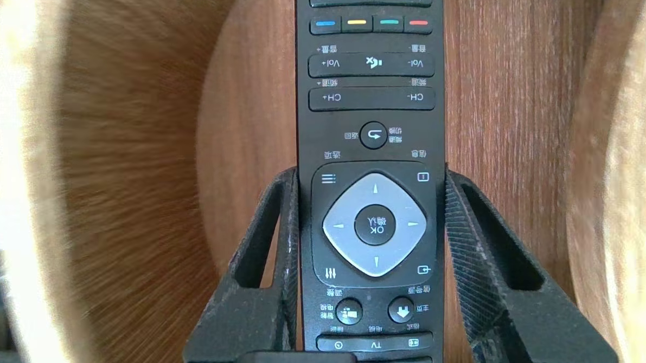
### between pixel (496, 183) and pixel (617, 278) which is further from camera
pixel (496, 183)

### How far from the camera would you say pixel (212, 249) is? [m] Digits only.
0.222

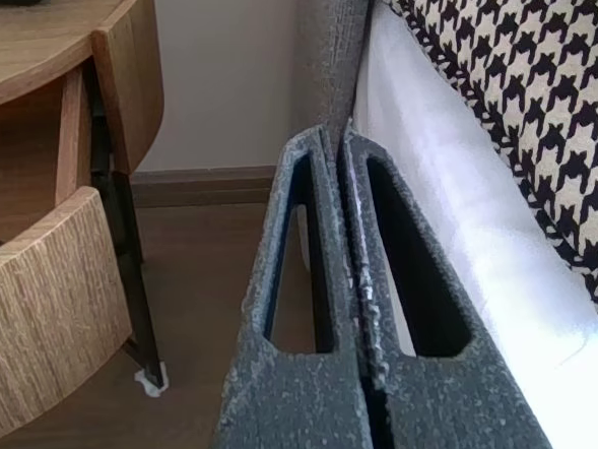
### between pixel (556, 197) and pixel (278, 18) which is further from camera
pixel (278, 18)

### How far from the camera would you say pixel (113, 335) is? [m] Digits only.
0.452

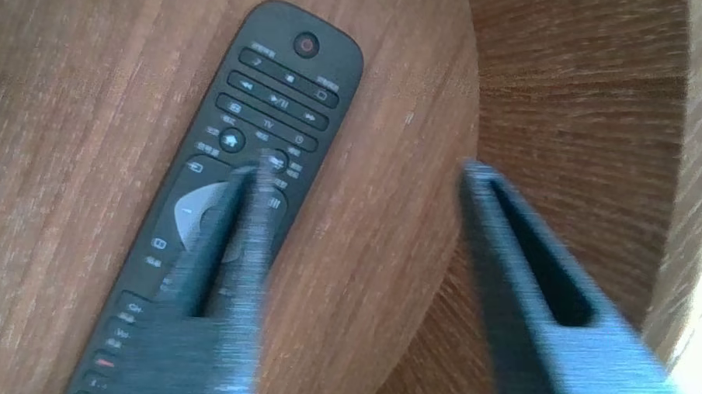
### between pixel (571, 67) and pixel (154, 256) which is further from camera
pixel (154, 256)

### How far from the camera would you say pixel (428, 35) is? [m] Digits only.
0.205

